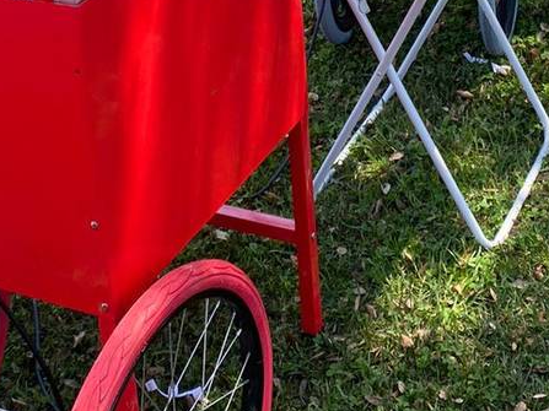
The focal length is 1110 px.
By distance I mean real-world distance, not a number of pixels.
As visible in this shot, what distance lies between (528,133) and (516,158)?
152 mm

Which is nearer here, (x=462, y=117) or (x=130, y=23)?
(x=130, y=23)

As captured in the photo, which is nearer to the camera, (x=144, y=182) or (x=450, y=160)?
(x=144, y=182)

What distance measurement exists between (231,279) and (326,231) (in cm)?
117

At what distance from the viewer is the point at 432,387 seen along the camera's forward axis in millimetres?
2756

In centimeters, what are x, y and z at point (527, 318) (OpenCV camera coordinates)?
(67, 30, 292)

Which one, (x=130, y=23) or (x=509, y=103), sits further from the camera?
(x=509, y=103)

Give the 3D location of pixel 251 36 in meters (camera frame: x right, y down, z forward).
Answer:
(-0.05, -0.34, 2.24)

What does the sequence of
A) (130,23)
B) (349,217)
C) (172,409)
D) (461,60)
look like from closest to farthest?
(130,23), (172,409), (349,217), (461,60)

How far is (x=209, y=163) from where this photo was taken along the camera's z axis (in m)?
2.16

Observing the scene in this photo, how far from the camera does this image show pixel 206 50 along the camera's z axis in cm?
208

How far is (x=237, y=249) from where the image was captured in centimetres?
326

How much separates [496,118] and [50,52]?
2166mm

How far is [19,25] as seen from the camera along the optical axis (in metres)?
1.76

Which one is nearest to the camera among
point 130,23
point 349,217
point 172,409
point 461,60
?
point 130,23

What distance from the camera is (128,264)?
1929mm

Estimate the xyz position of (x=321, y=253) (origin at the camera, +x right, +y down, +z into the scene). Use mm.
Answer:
(135, 138, 3205)

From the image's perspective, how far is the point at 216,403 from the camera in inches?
102

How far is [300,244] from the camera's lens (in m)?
2.76

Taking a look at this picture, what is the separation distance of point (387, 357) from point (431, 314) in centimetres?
20

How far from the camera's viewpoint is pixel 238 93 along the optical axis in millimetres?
2231

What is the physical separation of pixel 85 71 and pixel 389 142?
76.9 inches

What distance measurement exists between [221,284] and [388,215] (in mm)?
1290
